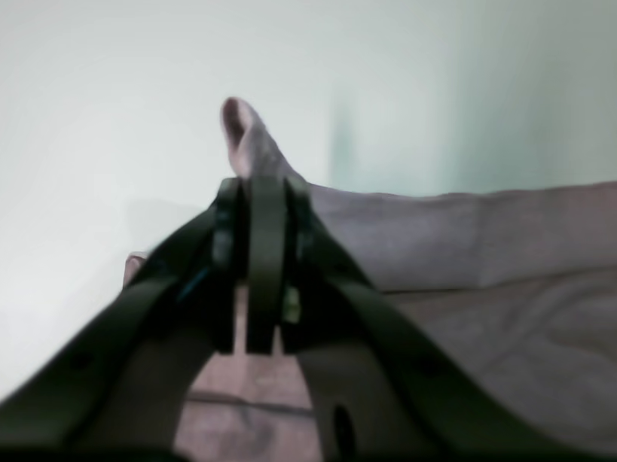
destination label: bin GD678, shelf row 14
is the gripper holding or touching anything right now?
it seems to be at a raised fold of fabric, either pinching it or touching it.
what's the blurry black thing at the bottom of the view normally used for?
it looks like a gripper, which is used for grabbing and moving things.
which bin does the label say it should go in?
bin GD678
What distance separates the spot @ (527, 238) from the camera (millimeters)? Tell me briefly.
232 millimeters from the camera.
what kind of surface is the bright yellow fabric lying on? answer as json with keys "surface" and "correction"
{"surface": "a pale, whitish surface", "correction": "the fabric is a greyish mauve, not bright yellow"}
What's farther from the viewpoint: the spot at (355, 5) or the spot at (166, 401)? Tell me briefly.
Probably the spot at (355, 5).
